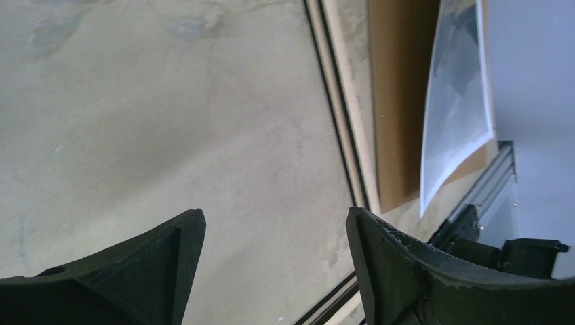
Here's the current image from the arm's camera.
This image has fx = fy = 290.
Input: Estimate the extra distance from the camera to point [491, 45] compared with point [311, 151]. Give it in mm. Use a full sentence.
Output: With point [311, 151] set to zero depth, point [491, 45] sits at 241 millimeters.
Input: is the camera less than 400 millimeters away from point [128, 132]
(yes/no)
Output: Yes
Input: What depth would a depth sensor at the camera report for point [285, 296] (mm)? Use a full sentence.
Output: Relative to the camera, point [285, 296] sits at a depth of 277 millimeters.
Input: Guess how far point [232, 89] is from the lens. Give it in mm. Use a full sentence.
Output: From the viewpoint of this photo, point [232, 89] is 227 millimeters away.
